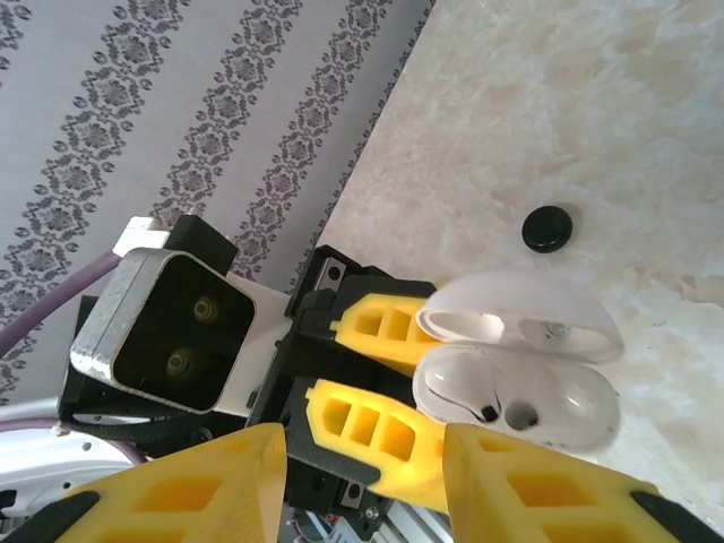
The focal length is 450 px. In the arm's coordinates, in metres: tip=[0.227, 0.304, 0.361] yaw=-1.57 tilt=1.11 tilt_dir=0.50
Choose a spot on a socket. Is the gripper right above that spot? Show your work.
Socket: pixel (520, 415)
Spot straight below the gripper: (697, 477)
Error right in the image ~ 0.019 m, ignoring height (the point only appears left of the landing spot because of the viewpoint)
Error up in the image ~ 0.008 m
Image right, in the arm's axes = (cos(yaw), sin(yaw)) = (cos(-1.57), sin(-1.57)) = (0.001, -1.000)
Image up, in the arm's axes = (-sin(yaw), cos(yaw)) = (1.000, 0.001)
Move = error right * image right + error up * image up = 0.019 * (0.001, -1.000) + 0.008 * (1.000, 0.001) = (0.008, -0.019) m
New position = tip + move = (0.227, 0.304) + (0.008, -0.019) = (0.235, 0.285) m
Distance to move = sqrt(0.008**2 + (-0.019)**2) = 0.021 m
Lined up (within 0.02 m)? 0.021 >= 0.02, so no
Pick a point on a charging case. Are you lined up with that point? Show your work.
Charging case: pixel (566, 396)
Spot straight below the gripper: (697, 477)
Error right in the image ~ 0.030 m, ignoring height (the point only appears left of the landing spot because of the viewpoint)
Error up in the image ~ 0.011 m
Image right, in the arm's axes = (cos(yaw), sin(yaw)) = (cos(-1.57), sin(-1.57)) = (0.001, -1.000)
Image up, in the arm's axes = (-sin(yaw), cos(yaw)) = (1.000, 0.001)
Move = error right * image right + error up * image up = 0.030 * (0.001, -1.000) + 0.011 * (1.000, 0.001) = (0.011, -0.030) m
New position = tip + move = (0.227, 0.304) + (0.011, -0.030) = (0.238, 0.274) m
Distance to move = sqrt(0.011**2 + (-0.030)**2) = 0.032 m
Lined up (within 0.02 m)? 0.032 >= 0.02, so no
